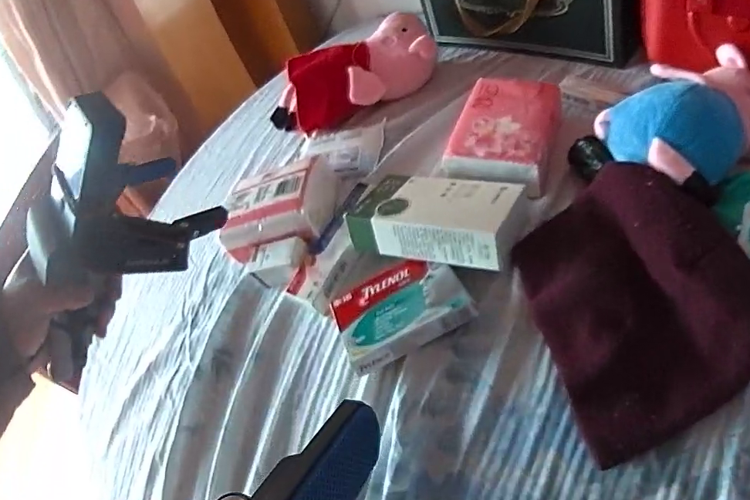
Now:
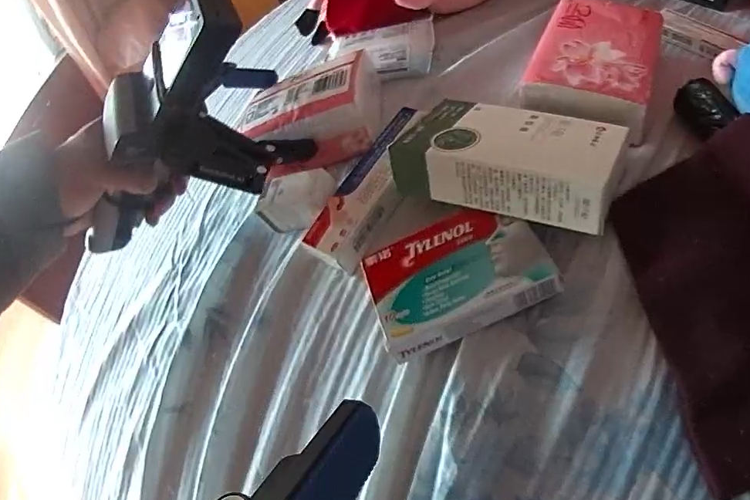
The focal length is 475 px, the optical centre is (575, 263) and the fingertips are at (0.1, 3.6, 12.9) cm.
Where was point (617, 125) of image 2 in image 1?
[516, 184]
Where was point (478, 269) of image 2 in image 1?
[413, 303]
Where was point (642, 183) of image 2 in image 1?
[539, 226]
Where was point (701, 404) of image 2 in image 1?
[580, 392]
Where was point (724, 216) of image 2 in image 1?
[597, 246]
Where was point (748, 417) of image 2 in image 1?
[620, 401]
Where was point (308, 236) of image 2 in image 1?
[290, 288]
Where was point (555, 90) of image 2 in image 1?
[467, 161]
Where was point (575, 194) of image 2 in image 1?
[478, 241]
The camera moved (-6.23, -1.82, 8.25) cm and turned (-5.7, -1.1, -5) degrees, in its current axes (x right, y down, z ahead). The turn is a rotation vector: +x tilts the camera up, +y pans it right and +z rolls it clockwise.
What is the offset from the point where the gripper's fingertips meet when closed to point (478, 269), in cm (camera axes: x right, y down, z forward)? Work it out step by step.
Match in image 1: (413, 303)
Lens distortion: too large to triangulate
Estimated depth ≈ 26.8 cm
Right of the camera = (x - centre x) · depth / focal length = (478 - 575) · 26.8 / 475 = -5.5 cm
Down from the camera = (y - centre y) · depth / focal length = (269 - 263) · 26.8 / 475 = 0.3 cm
Offset = (right, down, depth) - fingertips = (-5.5, 0.3, 26.8) - (0.1, 3.6, 12.9) = (-5.6, -3.3, 13.9) cm
Would the fingertips close on that exact spot? no
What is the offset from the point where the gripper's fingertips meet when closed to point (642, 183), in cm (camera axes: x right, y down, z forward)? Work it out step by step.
Match in image 1: (539, 226)
Lens distortion: small
Without the rotation = (539, 226) rotated by (5.7, 1.1, 5) degrees = (553, 175)
Shift in x = 553 - 642 = -89 px
Pixels from centre = 553 - 575 = -22 px
Depth = (focal length · move right - pixels from centre · move ahead) / shift = (475 · (-6.23) - (-22) · 8.25) / (-89) = (-2959.25 - (-181.5)) / (-89) = -2777.75 / (-89) = 31.2 cm
Right of the camera = (x - centre x) · depth / focal length = (642 - 575) · 31.2 / 475 = 4.4 cm
Down from the camera = (y - centre y) · depth / focal length = (183 - 263) · 31.2 / 475 = -5.3 cm
Offset = (right, down, depth) - fingertips = (4.4, -5.3, 31.2) - (0.1, 3.6, 12.9) = (4.3, -8.9, 18.3) cm
Would the fingertips close on that exact spot? no
